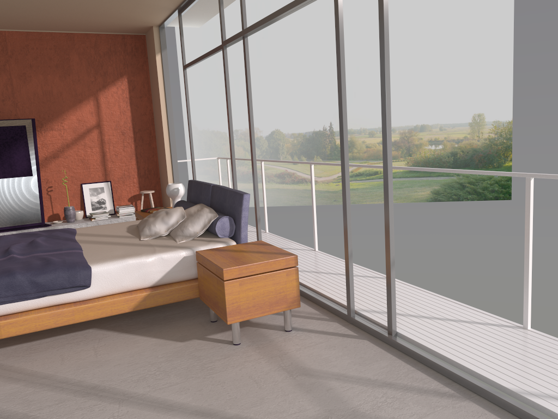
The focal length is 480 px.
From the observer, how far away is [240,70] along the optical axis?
24.3m

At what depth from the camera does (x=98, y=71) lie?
767 centimetres

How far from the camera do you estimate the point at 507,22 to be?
21.3m

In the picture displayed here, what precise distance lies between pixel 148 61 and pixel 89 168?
6.57 ft

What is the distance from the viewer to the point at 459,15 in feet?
71.0

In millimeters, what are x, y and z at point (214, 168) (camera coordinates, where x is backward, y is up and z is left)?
(-25528, 2145, 3411)

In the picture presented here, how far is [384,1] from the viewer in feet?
9.43

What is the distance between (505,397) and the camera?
241 centimetres

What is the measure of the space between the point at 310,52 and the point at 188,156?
27.1 feet

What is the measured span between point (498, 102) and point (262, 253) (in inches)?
849

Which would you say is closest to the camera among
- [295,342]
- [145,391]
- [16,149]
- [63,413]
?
[63,413]

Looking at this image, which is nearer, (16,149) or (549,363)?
(549,363)

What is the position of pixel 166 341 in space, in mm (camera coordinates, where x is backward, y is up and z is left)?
(-3478, -947, 810)

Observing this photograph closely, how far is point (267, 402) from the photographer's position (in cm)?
260

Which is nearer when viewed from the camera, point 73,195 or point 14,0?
point 14,0

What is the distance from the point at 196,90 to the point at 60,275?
74.8 feet

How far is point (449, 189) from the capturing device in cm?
2299

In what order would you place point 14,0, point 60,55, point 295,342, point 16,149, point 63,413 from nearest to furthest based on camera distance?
point 63,413, point 295,342, point 14,0, point 16,149, point 60,55

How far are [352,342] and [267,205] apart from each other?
21978 millimetres

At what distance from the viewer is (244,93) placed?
2447cm

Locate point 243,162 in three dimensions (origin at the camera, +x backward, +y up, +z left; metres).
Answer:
(-25.10, 2.42, 1.83)

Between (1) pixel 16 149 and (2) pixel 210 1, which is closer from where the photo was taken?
(2) pixel 210 1

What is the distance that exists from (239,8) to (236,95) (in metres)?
4.17
